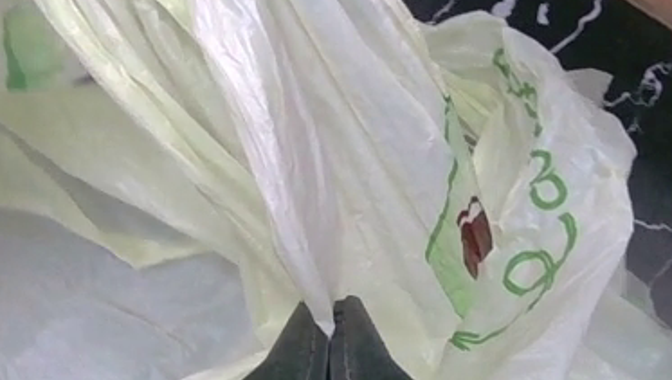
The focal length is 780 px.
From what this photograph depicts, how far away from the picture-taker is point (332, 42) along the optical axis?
144 millimetres

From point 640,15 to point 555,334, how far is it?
0.772ft

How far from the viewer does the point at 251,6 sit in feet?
0.421

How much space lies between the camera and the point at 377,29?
5.87 inches

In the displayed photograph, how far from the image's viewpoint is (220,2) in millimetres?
129

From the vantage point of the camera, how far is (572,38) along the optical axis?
1.210 ft

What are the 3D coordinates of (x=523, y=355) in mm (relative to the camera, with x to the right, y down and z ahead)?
(43, 38, 180)

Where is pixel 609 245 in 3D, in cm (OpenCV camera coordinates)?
(6.6, 1.4, 18.7)

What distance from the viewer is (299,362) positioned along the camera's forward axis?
4.20 inches

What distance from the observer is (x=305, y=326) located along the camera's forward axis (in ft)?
0.409

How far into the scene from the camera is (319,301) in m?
0.133

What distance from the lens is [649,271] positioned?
12.88 inches

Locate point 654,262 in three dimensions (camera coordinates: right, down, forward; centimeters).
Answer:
(13.5, 3.1, 32.8)
